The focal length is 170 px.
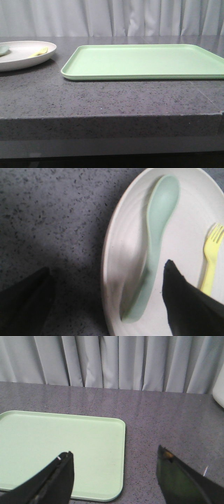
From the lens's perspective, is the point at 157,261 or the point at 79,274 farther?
the point at 157,261

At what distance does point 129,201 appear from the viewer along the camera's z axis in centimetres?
15.3

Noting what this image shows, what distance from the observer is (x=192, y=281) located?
221 mm

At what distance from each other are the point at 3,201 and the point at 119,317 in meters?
0.130

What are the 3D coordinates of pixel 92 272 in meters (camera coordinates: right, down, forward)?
(-0.017, 0.025, 0.149)

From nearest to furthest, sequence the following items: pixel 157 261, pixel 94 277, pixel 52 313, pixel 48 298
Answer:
pixel 48 298, pixel 52 313, pixel 94 277, pixel 157 261

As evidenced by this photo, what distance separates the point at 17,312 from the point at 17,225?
0.070 m

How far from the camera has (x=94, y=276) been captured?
0.150 meters

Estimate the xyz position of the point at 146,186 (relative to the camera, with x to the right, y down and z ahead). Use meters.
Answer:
(0.033, -0.055, 0.165)

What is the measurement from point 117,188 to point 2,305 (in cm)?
14.1

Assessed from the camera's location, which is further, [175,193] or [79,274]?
[175,193]

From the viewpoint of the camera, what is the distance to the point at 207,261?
9.18 inches

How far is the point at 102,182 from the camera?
0.532ft

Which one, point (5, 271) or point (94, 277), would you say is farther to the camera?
point (94, 277)

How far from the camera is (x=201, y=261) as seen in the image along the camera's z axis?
233 mm

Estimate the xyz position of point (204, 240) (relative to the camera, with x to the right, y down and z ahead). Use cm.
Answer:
(12.7, -0.5, 23.8)

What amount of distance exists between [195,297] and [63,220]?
10.7cm

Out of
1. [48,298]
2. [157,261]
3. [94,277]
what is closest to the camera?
[48,298]

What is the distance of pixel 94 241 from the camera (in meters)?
0.153

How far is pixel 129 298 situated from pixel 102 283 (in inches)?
2.09

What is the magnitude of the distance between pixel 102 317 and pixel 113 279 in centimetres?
3.4

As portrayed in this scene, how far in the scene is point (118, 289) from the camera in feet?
0.528

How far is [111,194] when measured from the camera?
6.58 inches
